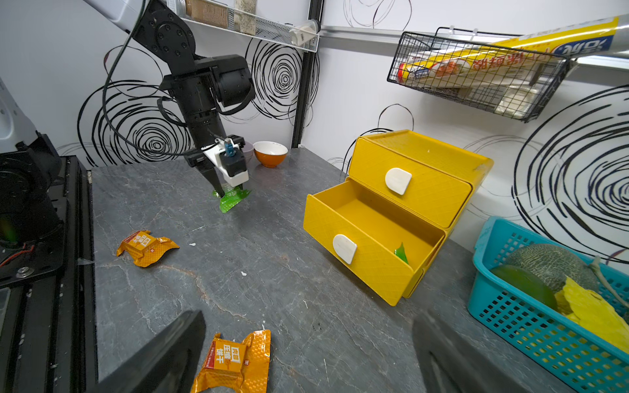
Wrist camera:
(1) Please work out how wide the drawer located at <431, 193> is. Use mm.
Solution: 70 mm.
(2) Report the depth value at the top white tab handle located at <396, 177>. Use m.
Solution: 0.347 m.
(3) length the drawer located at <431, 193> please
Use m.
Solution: 0.184 m.
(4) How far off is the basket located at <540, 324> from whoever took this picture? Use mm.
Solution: 313 mm.
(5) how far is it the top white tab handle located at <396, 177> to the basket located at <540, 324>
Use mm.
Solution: 278 mm.
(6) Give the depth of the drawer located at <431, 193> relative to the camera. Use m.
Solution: 0.325 m.
